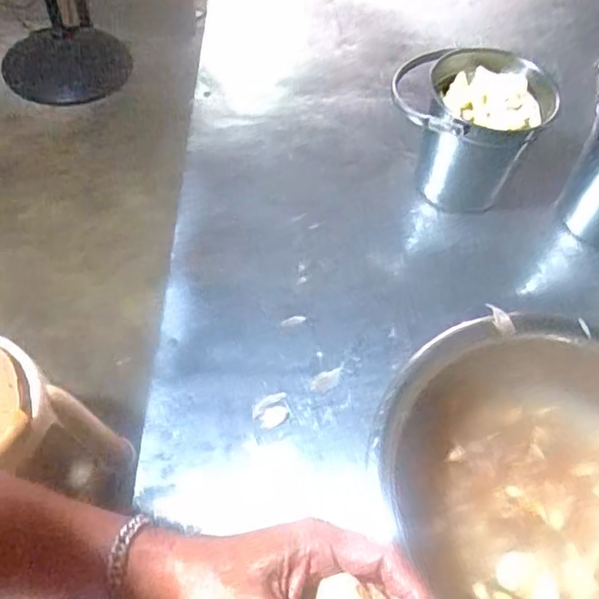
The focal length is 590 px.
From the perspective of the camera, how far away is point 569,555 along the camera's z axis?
455 mm

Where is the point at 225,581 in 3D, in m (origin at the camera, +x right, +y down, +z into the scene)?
(-0.037, 0.139, 0.290)

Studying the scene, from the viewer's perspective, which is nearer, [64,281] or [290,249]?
[290,249]

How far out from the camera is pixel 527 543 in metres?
0.456

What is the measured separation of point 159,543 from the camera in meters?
0.319

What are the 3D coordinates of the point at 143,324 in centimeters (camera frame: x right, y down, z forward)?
(-38.2, 6.1, 143.8)

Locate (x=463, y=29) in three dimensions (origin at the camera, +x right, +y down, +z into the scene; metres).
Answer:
(0.253, -0.417, 0.907)

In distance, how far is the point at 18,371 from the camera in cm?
92.1

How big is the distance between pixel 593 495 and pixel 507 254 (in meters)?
0.280

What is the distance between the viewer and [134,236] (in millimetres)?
1608

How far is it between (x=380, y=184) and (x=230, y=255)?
0.207m

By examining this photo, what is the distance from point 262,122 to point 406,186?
204 millimetres

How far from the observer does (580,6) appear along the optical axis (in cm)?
91.8

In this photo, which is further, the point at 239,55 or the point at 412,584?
the point at 239,55

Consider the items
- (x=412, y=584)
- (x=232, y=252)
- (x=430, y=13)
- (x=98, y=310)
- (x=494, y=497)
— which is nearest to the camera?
(x=412, y=584)

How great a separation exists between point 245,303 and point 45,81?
1.951 meters

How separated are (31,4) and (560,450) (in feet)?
6.847

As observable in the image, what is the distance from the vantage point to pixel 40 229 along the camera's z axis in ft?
5.409

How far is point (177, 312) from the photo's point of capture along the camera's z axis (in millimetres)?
592

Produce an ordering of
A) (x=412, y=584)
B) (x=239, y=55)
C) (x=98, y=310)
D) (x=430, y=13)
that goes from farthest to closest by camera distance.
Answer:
(x=98, y=310) > (x=239, y=55) > (x=430, y=13) > (x=412, y=584)

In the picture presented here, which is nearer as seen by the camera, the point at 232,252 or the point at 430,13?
the point at 232,252

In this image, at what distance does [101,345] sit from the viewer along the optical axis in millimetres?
1421

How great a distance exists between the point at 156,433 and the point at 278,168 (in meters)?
0.341
